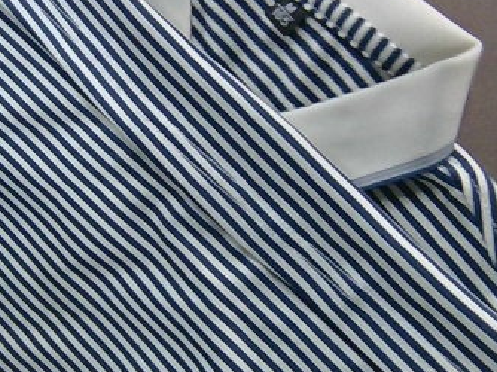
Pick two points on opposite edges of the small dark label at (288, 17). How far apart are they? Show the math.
Actual size ≈ 1.6 cm
Opposite edges: (270, 4), (299, 25)
Apparent size = √((299 − 270)² + (25 − 4)²) = 36 px
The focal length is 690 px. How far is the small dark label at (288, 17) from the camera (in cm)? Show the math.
Distance from the camera = focal length × actual size ÷ apparent size = 690 × 1.6 ÷ 36 = 30.7 cm
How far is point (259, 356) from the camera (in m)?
0.296
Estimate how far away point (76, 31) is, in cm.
32.2
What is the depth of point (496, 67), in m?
0.275
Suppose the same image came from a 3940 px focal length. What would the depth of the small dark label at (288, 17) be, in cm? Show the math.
Distance from the camera = focal length × actual size ÷ apparent size = 3940 × 1.6 ÷ 36 = 175.1 cm
